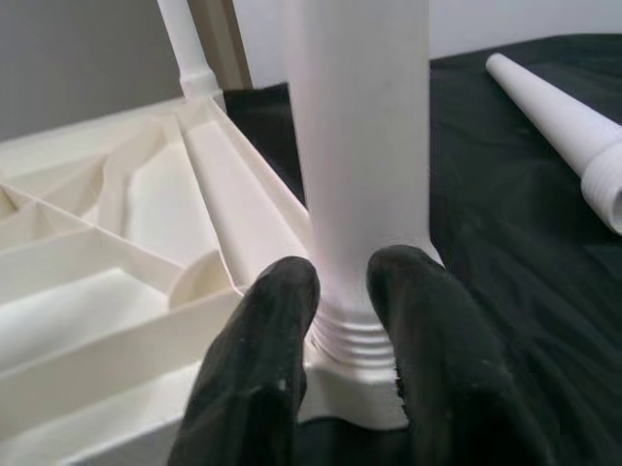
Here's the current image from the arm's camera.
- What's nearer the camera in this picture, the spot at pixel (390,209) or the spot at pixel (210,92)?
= spot at pixel (390,209)
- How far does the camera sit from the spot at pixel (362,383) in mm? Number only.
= 124
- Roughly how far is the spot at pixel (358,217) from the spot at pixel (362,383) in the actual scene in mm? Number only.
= 55
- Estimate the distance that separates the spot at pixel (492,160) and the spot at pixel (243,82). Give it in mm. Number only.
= 425
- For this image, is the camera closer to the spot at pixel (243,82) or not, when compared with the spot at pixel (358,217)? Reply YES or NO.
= NO
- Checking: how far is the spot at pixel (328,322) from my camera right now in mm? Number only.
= 123
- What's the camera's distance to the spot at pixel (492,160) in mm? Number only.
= 316
